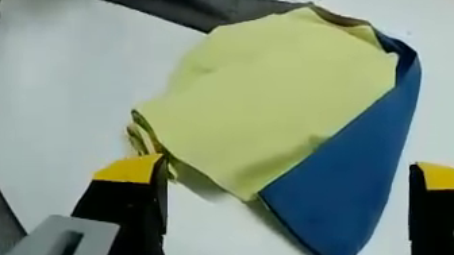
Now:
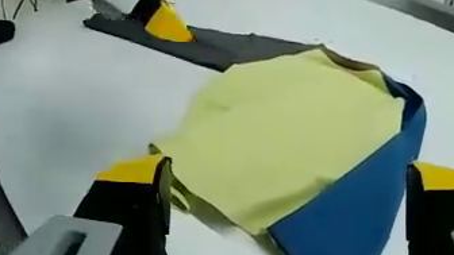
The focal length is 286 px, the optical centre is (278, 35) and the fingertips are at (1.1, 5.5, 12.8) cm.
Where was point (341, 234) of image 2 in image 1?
[337, 195]
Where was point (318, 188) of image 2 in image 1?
[310, 147]
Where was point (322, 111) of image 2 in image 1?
[312, 68]
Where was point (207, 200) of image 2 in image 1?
[195, 167]
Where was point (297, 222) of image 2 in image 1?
[290, 183]
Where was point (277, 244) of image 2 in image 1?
[270, 210]
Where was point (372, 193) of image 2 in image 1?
[367, 150]
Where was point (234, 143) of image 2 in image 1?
[221, 105]
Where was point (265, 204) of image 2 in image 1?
[255, 167]
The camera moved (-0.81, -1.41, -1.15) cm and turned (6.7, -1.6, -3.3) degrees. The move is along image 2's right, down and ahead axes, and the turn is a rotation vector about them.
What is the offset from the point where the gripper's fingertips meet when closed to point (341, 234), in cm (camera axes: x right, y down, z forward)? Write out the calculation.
In image 1: (337, 195)
Lens distortion: too large to triangulate
Depth by eye ≈ 19.3 cm
Right of the camera ≈ 5.2 cm
Down from the camera ≈ 16.7 cm
Offset = (right, down, depth) - fingertips = (5.2, 16.7, 19.3) - (1.1, 5.5, 12.8) = (4.1, 11.2, 6.5) cm
Between the fingers? no
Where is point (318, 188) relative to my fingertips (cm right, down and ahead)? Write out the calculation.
In image 1: (310, 147)
Lens distortion: too large to triangulate
Depth by eye ≈ 23.8 cm
Right of the camera ≈ 3.7 cm
Down from the camera ≈ 14.3 cm
Offset = (right, down, depth) - fingertips = (3.7, 14.3, 23.8) - (1.1, 5.5, 12.8) = (2.6, 8.8, 11.0) cm
Between the fingers? no
